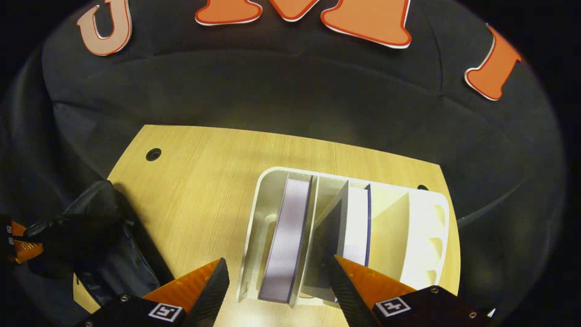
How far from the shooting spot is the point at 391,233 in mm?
304

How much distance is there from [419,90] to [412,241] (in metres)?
0.32

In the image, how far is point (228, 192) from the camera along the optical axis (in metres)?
0.46

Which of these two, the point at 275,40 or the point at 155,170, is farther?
the point at 155,170

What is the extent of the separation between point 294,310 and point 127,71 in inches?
30.04

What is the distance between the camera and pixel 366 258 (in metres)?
0.17

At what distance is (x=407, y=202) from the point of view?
0.931 feet

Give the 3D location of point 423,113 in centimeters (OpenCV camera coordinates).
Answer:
(30.6, -13.8, 35.9)

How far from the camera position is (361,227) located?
0.625ft

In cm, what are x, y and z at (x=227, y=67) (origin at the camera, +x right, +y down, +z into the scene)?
(-12.2, -22.9, 34.5)

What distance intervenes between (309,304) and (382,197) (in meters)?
0.28

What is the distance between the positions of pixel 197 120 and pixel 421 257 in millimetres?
684

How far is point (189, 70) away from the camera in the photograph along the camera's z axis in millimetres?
350

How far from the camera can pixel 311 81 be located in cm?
36.0

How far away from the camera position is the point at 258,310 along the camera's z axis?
28.2cm

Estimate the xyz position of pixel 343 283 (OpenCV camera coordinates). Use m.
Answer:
(0.038, 0.089, 0.104)

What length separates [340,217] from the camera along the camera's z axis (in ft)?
0.73

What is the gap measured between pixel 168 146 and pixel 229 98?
0.28 metres

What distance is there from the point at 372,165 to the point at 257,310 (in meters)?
0.53

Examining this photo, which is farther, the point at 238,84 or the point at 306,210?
the point at 238,84

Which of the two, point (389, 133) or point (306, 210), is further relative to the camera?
point (389, 133)

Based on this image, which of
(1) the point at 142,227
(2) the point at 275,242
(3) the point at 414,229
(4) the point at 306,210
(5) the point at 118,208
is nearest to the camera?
(2) the point at 275,242

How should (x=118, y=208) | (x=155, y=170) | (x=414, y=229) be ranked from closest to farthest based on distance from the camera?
1. (x=414, y=229)
2. (x=118, y=208)
3. (x=155, y=170)
